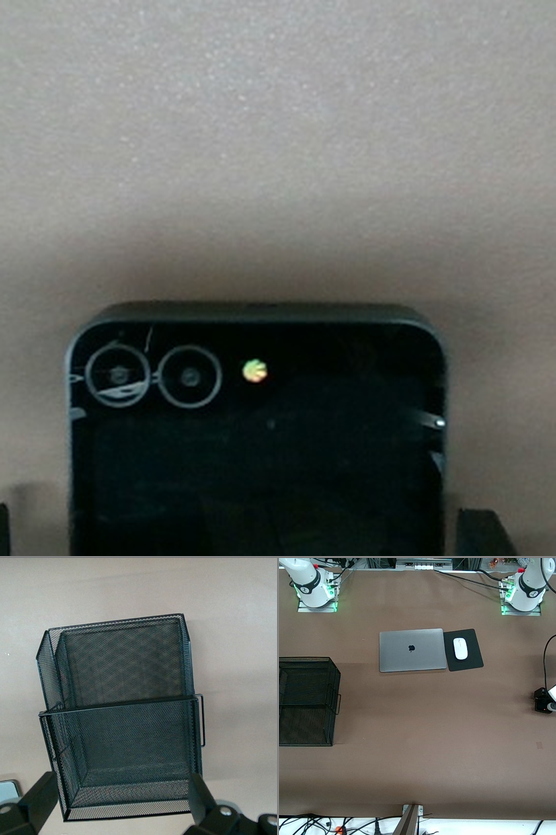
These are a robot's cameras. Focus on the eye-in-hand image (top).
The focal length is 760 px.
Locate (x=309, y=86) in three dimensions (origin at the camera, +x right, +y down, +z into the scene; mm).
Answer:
(6, -38, 147)

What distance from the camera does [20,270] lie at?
0.15 meters

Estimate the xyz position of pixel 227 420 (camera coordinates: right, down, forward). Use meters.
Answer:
(-0.009, 0.026, 0.140)

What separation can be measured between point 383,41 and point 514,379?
0.07 meters

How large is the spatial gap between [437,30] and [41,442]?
116 millimetres

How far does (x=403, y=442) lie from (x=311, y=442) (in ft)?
0.06

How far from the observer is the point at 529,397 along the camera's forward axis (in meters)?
0.16

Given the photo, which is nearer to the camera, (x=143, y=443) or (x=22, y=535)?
(x=143, y=443)

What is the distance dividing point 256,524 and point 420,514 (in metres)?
0.03

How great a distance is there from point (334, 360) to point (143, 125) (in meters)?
0.06

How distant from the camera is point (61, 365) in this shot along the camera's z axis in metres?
0.16

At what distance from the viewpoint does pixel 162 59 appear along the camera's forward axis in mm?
147

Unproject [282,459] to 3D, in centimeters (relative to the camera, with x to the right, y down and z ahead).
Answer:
(0.1, 3.3, 14.1)

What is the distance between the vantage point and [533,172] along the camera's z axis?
0.492ft

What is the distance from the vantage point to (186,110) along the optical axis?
14.8cm

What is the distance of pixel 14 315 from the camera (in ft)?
0.51

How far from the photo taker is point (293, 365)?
139 millimetres

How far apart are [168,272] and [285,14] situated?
5.6 centimetres

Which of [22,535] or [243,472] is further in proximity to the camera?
[22,535]

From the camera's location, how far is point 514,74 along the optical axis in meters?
0.15
